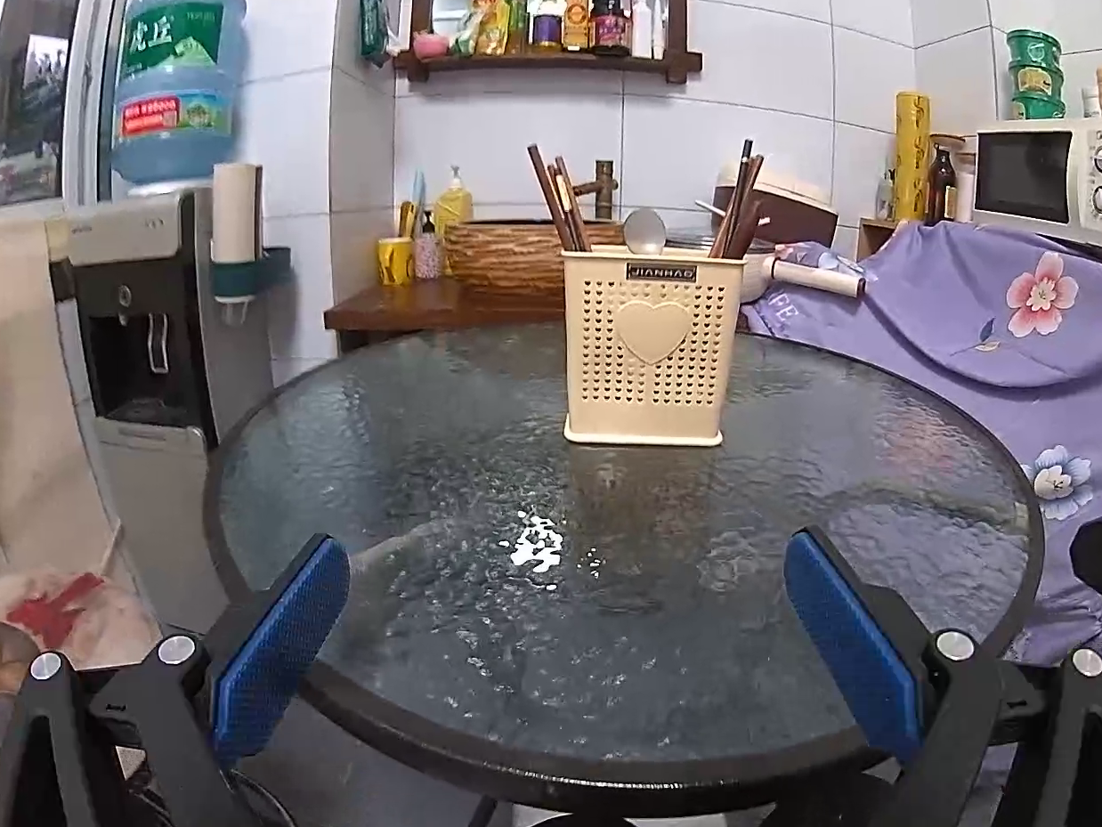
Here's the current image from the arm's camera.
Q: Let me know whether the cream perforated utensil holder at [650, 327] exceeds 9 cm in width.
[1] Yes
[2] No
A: [1]
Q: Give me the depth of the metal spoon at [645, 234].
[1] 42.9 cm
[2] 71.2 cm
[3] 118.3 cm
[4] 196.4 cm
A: [1]
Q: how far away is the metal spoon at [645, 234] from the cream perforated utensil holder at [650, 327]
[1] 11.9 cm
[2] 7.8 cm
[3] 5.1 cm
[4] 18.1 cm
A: [2]
